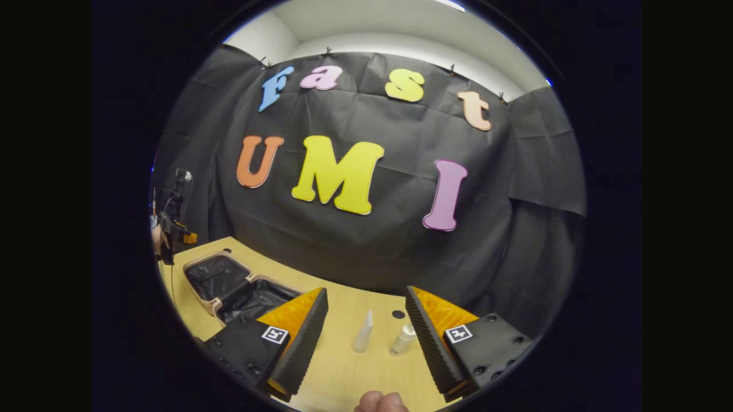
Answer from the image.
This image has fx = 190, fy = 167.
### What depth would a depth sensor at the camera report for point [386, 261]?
829 mm

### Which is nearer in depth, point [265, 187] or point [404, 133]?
Point [404, 133]

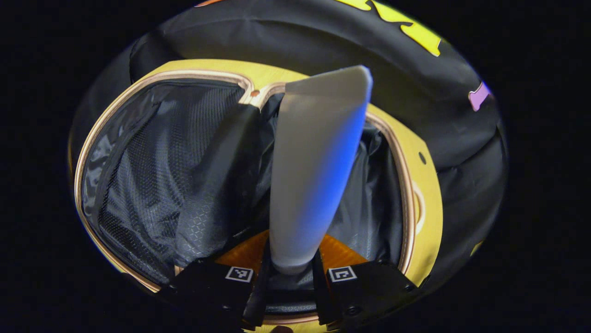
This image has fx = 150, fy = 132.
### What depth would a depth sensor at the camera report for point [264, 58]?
272 mm

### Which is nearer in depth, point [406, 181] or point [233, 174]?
Point [233, 174]

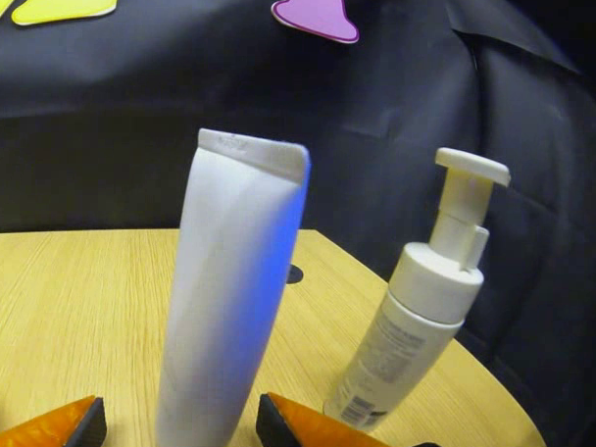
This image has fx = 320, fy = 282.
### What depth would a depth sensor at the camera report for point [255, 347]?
83 mm

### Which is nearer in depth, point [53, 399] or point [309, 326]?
Point [53, 399]

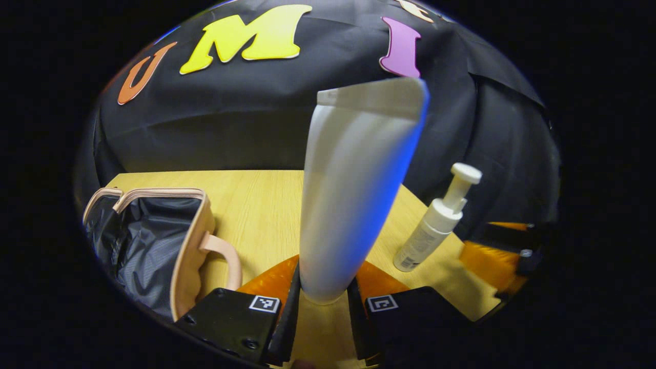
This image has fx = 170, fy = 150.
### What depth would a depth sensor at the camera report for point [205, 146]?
327 mm

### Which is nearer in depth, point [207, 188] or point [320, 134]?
Point [320, 134]

